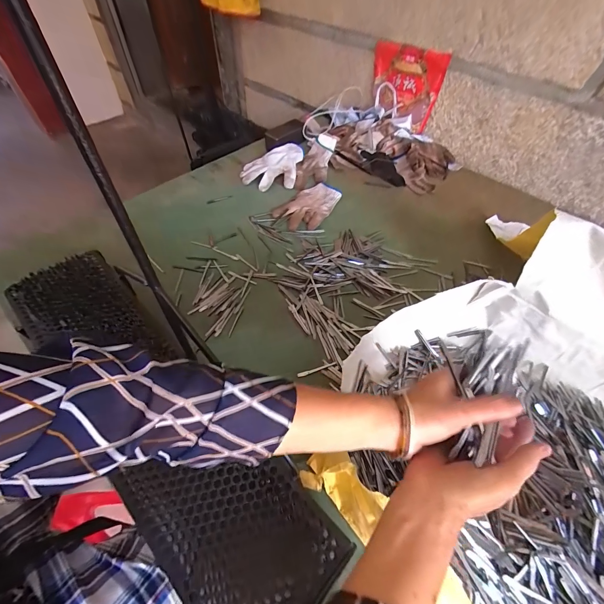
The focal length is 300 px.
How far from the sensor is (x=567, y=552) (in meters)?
0.349

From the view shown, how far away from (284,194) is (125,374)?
0.654 m

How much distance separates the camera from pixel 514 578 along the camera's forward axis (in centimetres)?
33.4

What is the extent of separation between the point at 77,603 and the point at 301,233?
66.5cm

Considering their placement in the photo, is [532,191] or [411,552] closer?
[411,552]

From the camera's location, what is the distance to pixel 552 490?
37.1cm

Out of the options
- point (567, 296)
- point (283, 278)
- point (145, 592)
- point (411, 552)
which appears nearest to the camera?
point (411, 552)

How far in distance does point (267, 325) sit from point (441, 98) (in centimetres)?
79.2

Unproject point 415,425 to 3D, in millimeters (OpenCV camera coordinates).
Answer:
(103, 112, 277)

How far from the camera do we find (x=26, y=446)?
0.171 m

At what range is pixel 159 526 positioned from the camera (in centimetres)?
31.9

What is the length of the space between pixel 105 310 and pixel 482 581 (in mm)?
601

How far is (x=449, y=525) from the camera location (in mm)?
246

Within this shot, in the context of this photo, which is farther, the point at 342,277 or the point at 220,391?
the point at 342,277

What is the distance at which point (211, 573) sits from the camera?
30.2 cm

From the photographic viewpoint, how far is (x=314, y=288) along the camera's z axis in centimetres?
59.6

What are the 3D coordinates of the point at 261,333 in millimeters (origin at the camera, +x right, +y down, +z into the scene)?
(-70, 56, 534)

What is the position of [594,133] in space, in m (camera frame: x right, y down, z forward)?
(0.646, -0.371, 0.672)

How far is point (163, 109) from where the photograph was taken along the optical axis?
1.899 m

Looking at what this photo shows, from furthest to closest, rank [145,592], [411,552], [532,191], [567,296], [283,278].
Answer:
[532,191] > [283,278] > [567,296] > [145,592] > [411,552]

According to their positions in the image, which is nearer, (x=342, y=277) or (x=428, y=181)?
(x=342, y=277)

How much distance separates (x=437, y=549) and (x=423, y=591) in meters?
0.030

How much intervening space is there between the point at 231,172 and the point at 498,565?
0.935 m
